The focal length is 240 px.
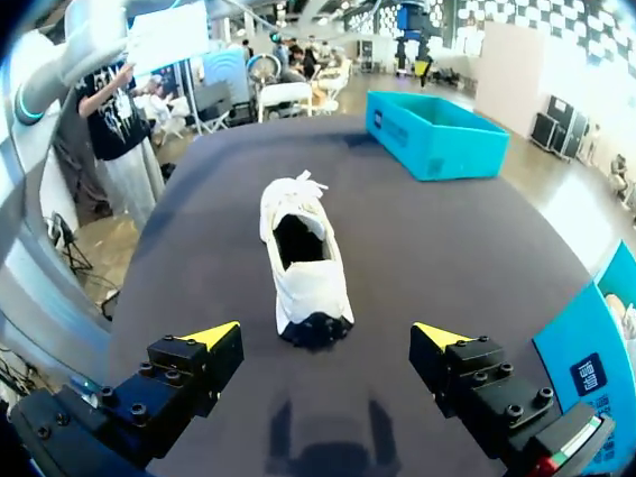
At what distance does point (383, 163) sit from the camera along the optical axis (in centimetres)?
56.4

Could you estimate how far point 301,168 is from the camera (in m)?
0.554

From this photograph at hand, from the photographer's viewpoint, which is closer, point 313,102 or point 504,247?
point 504,247

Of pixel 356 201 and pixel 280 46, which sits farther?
pixel 280 46

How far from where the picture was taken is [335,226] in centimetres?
40.4

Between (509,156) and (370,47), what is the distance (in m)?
5.263

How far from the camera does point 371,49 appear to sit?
16.801ft

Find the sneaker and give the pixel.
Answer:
[302, 259]

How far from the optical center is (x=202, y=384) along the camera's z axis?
6.9cm

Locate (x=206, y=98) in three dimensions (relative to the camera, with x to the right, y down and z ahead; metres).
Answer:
(-1.320, -1.644, 2.197)

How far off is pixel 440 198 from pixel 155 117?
4302 mm

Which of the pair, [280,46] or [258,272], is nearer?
[258,272]

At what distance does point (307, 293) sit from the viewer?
0.654 feet

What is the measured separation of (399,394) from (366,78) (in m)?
7.005

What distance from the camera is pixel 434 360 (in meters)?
0.069

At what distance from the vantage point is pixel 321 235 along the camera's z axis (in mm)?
279

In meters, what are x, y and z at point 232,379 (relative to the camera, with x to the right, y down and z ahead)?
(-0.102, 0.165, 0.228)

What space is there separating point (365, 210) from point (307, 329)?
0.272m
